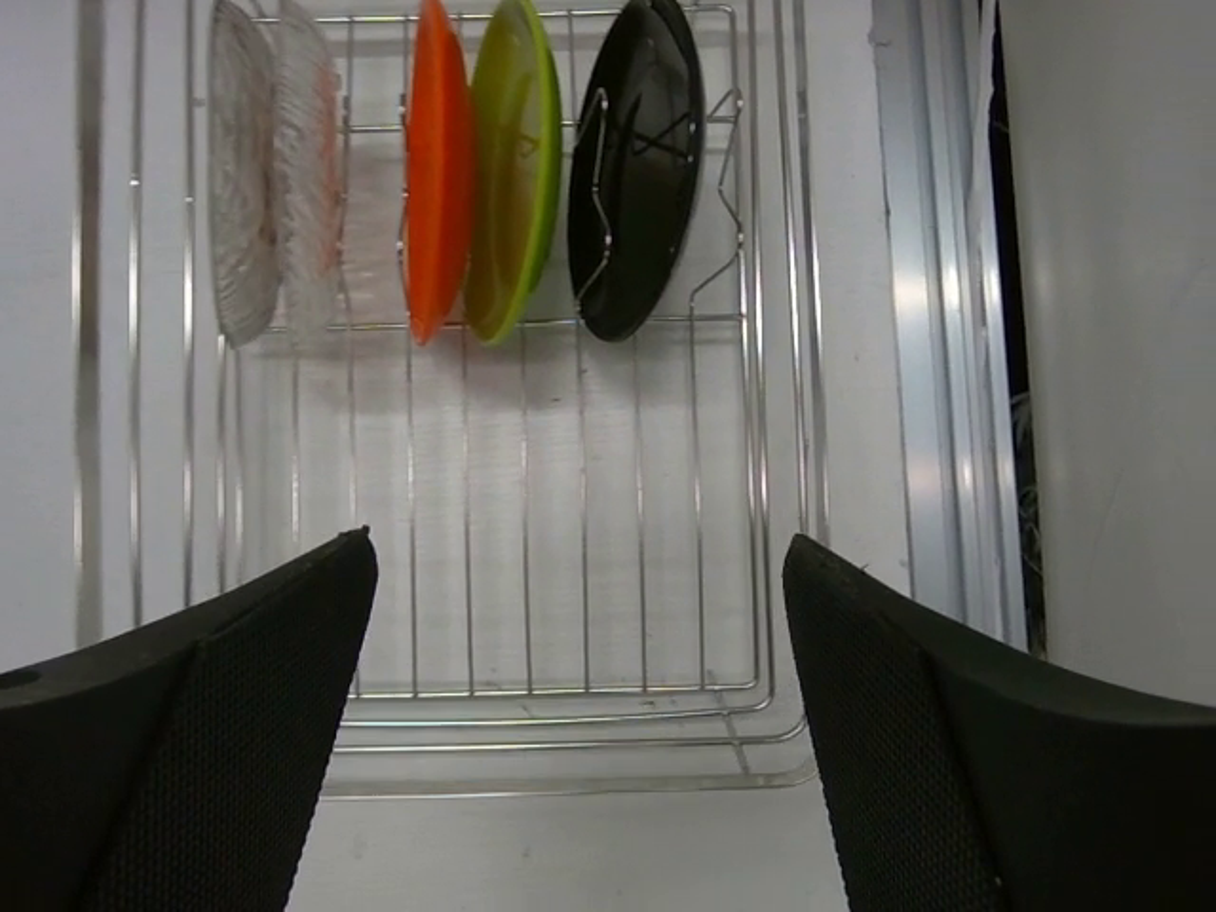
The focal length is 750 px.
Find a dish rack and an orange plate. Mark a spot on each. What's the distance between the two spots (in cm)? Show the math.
Dish rack: pixel (580, 504), depth ≈ 41.4 cm
Orange plate: pixel (441, 152), depth ≈ 27.4 cm
Offset across the image ≈ 14.4 cm
Depth offset = 41.4 - 27.4 = 14.0 cm
Distance = sqrt(offset across the image^2 + depth offset^2) = sqrt(14.4^2 + 14.0^2) = 20.1 cm
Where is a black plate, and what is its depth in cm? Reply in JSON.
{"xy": [648, 65], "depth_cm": 31.1}
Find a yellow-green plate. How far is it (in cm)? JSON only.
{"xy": [517, 99], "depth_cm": 30.8}
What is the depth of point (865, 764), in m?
0.10
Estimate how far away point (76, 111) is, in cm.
42.1
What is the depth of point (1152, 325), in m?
0.36
